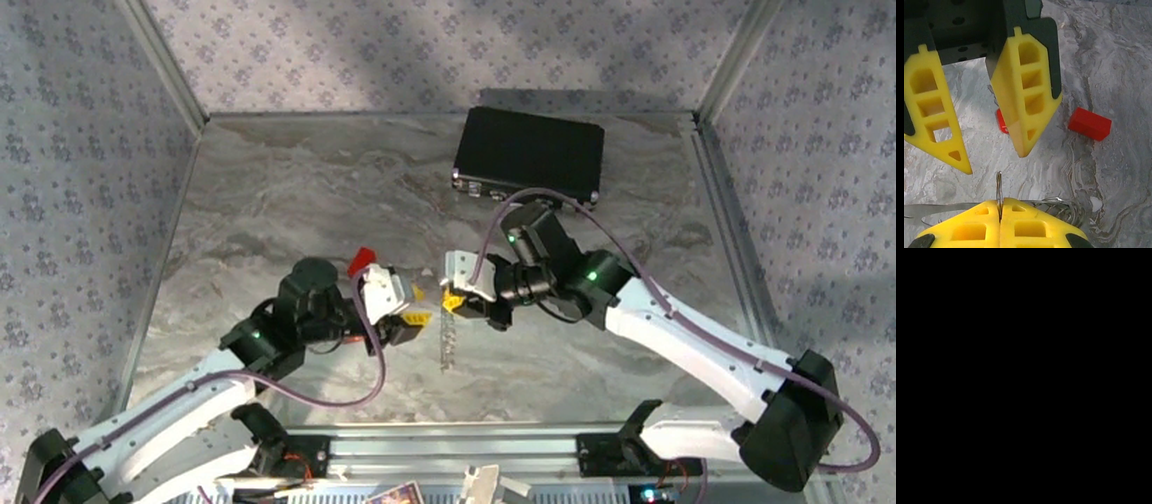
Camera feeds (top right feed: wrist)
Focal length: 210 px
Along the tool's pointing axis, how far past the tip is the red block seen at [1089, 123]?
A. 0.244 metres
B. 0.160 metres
A. 0.244 metres
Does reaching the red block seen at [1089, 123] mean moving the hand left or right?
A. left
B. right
B. right
